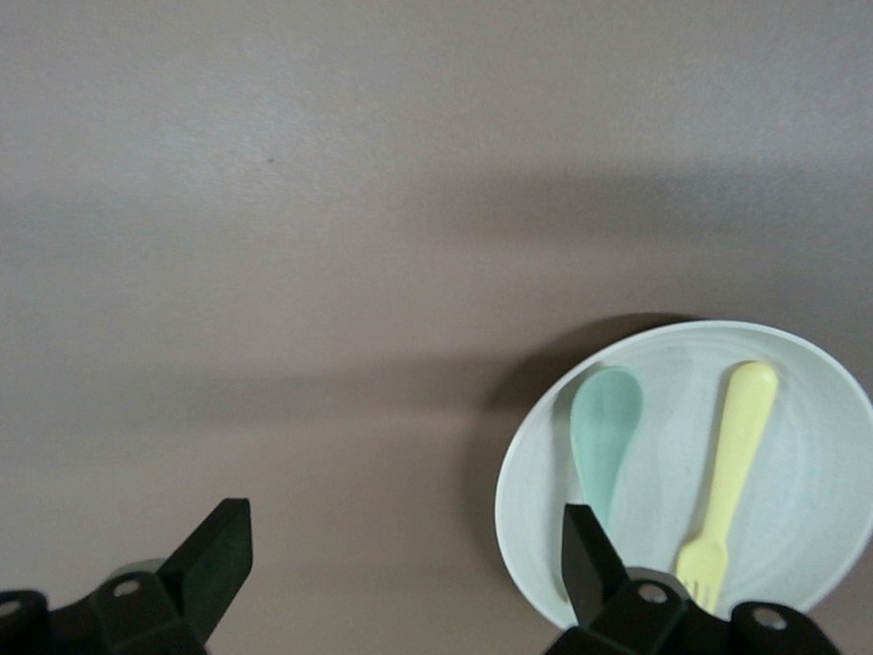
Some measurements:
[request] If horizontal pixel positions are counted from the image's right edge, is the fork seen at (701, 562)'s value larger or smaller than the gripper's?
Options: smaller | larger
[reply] smaller
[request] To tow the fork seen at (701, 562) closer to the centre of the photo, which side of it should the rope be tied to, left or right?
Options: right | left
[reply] left
